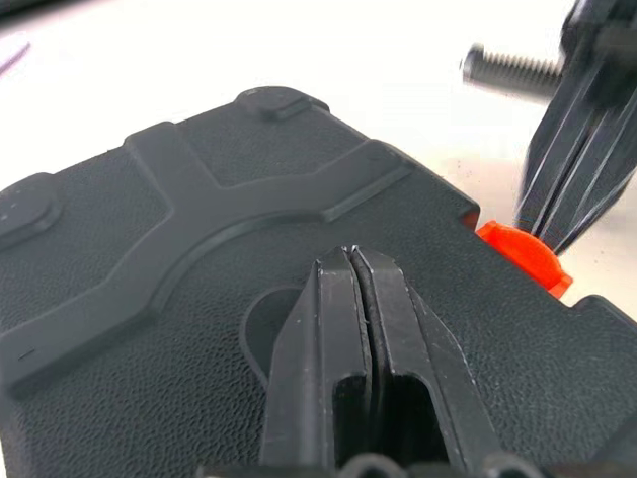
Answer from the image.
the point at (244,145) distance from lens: 15.1 cm
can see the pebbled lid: yes
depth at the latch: 11.4 cm
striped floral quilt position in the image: striped floral quilt not found
